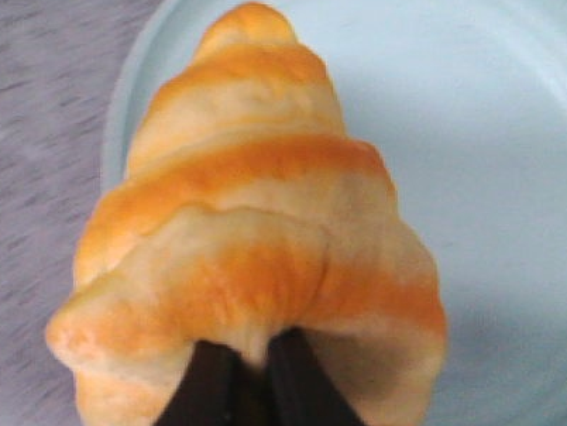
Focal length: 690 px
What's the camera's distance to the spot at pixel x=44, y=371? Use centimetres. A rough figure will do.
23
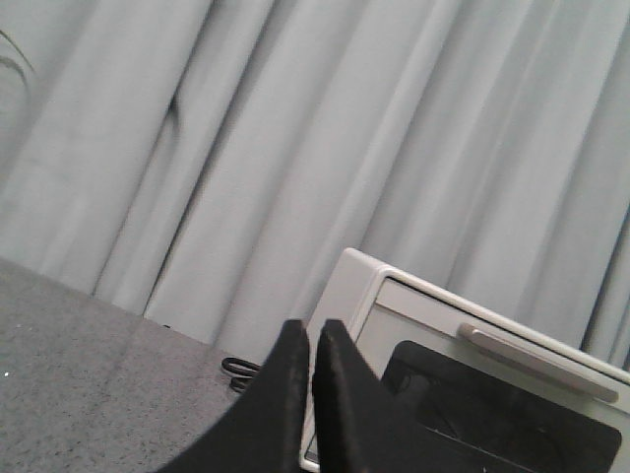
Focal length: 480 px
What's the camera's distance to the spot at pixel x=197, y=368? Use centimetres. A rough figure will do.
58
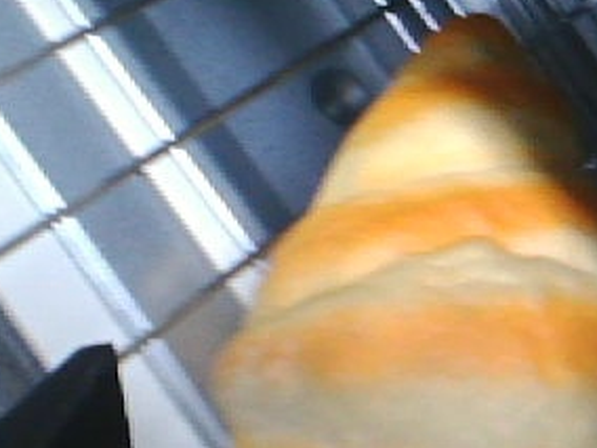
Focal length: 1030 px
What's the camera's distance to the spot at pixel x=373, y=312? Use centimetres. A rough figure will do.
14
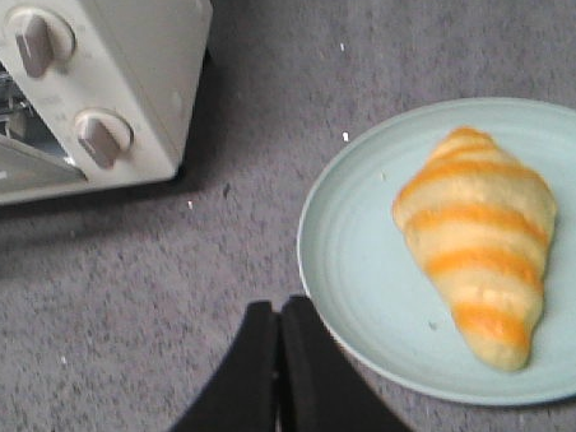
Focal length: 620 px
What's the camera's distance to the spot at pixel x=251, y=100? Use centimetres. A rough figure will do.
50
